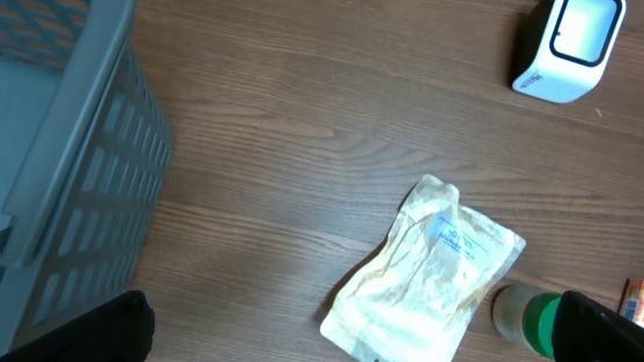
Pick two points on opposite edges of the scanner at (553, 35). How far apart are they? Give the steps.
Real span ≈ 11.0 cm
Edge pixels: (523, 24), (609, 55)
Span in the image = √((609 − 523)² + (55 − 24)²) = 91 px
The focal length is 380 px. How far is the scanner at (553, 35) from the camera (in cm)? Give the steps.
Distance = focal length × real span / span in the image = 380 × 11.0 / 91 = 45.9 cm
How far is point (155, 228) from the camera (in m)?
0.41
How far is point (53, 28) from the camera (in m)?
0.29
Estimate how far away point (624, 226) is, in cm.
49.6
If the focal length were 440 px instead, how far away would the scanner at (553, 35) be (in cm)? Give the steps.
Distance = focal length × real span / span in the image = 440 × 11.0 / 91 = 53.2 cm
